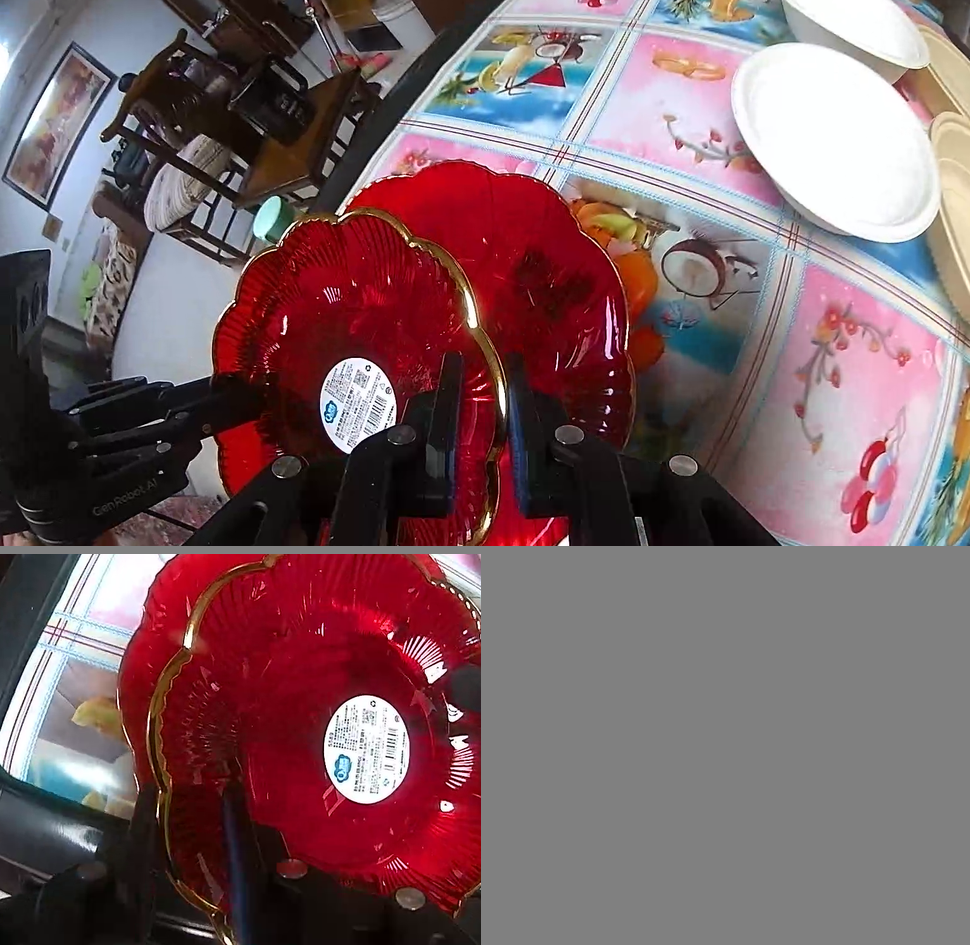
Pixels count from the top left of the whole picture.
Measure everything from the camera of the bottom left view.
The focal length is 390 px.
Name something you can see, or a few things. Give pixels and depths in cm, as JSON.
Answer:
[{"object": "table", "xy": [19, 570], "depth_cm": 16.9}]

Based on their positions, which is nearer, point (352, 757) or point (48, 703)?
point (352, 757)

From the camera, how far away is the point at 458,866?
14.2 cm

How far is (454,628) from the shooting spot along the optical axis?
14.7 cm

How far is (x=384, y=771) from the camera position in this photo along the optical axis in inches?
5.90

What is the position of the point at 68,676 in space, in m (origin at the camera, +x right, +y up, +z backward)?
(-0.083, 0.034, -0.172)

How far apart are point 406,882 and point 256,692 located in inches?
3.83

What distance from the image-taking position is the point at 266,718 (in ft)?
0.468

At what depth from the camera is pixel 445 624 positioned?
14.7 centimetres

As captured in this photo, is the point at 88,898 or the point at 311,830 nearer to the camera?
the point at 88,898

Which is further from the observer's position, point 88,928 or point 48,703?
point 48,703

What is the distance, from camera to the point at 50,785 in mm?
164

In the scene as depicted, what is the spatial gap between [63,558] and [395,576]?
0.550 feet

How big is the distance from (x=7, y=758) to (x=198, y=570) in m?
0.122

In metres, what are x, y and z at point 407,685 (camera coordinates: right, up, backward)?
(0.072, 0.025, -0.154)

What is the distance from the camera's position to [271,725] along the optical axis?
14.3 centimetres

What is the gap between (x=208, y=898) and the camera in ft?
0.355

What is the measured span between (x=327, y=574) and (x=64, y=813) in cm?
15.2
